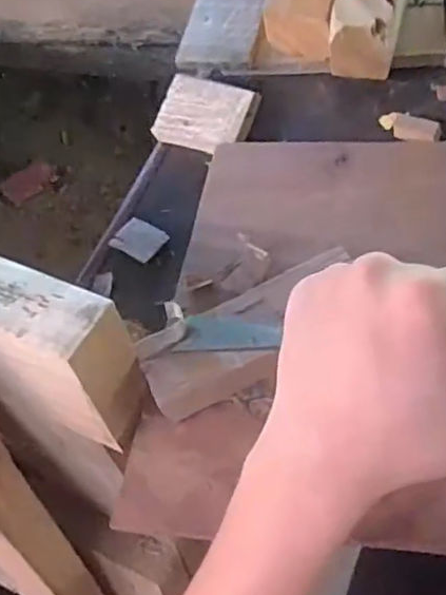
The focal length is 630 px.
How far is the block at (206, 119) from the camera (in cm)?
47.5
